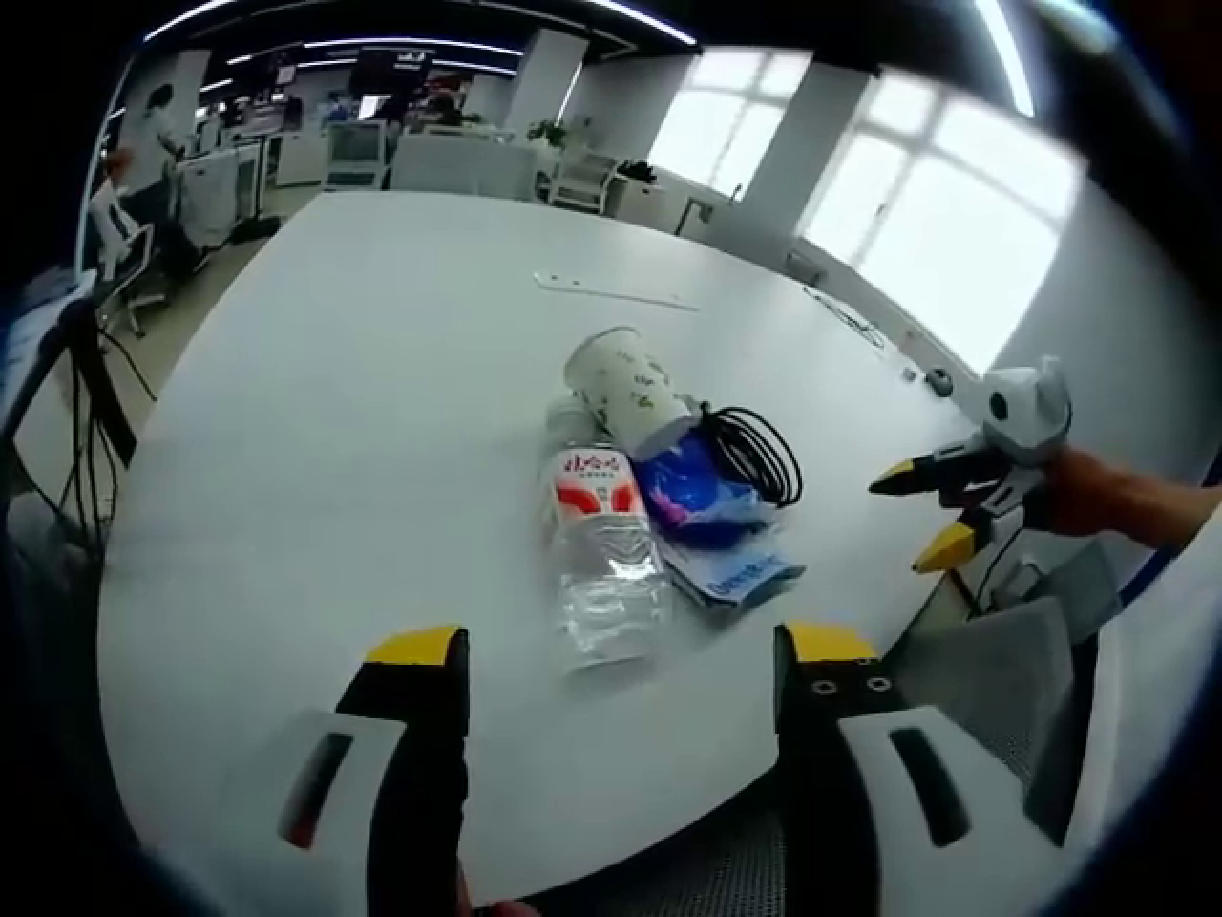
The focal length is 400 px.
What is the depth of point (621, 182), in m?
2.765
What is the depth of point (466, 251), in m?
0.532
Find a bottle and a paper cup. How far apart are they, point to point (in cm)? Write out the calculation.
Bottle: pixel (613, 583), depth: about 19.3 cm
Paper cup: pixel (613, 373), depth: about 26.4 cm
Gap across the image: about 11.8 cm
Depth gap = 26.4 - 19.3 = 7.1 cm
Straight-line distance = sqrt(gap across the image^2 + depth gap^2) = sqrt(11.8^2 + 7.1^2) = 13.8 cm
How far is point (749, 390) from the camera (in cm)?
50.1
